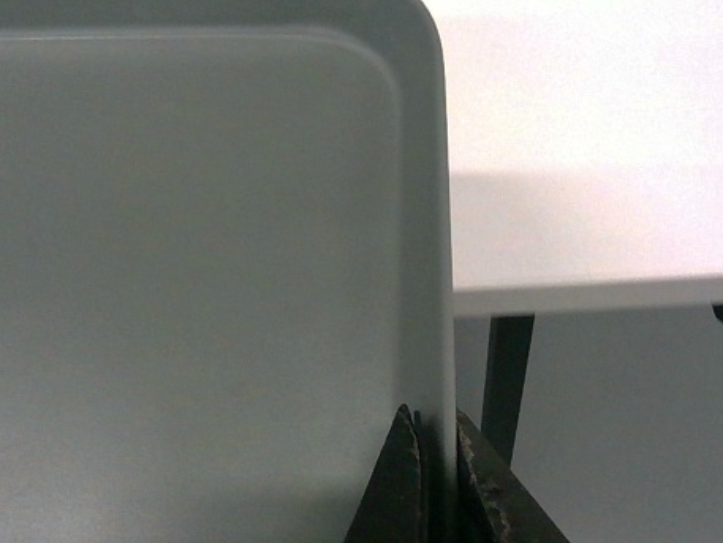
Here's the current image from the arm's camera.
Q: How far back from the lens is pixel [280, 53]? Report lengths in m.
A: The depth is 0.153 m.
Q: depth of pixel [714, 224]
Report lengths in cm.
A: Looks like 23.9 cm.
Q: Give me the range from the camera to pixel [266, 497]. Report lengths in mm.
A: About 103 mm.
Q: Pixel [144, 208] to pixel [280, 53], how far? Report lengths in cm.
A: 5.2 cm or so.
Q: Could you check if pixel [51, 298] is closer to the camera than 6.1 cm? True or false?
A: false
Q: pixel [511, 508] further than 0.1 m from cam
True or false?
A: false
